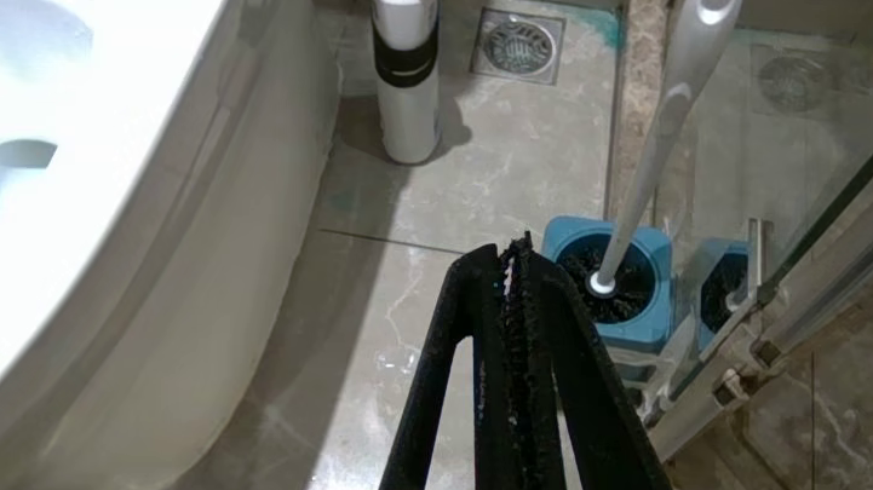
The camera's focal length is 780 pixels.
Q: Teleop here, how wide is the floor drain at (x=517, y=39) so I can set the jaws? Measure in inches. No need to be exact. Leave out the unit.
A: 4
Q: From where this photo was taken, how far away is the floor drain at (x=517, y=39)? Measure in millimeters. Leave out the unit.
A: 900
